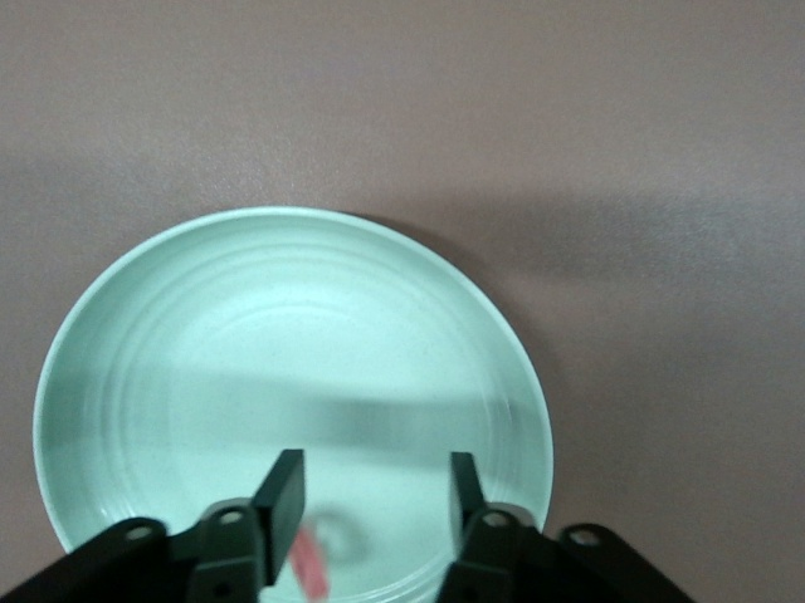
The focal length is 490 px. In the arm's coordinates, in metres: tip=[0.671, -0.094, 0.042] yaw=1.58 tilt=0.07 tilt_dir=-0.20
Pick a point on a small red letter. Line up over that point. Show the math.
Small red letter: at (311, 560)
Spot straight below the gripper: (383, 438)
Error right in the picture ≈ -0.034 m
Error up in the picture ≈ -0.059 m
Picture right, in the arm's axes = (cos(yaw), sin(yaw)) = (cos(1.58), sin(1.58)) = (-0.009, 1.000)
Picture up, in the arm's axes = (-sin(yaw), cos(yaw)) = (-1.000, -0.009)
Move = error right × picture right + error up × picture up = -0.034 × (-0.009, 1.000) + (-0.059) × (-1.000, -0.009) = (0.059, -0.033) m
Target = tip + move = (0.671, -0.094) + (0.059, -0.033) = (0.730, -0.127) m
Distance to move = √(0.059² + (-0.033)²) = 0.068 m
Already lined up (within 0.02 m)? 0.068 ≥ 0.02, so no
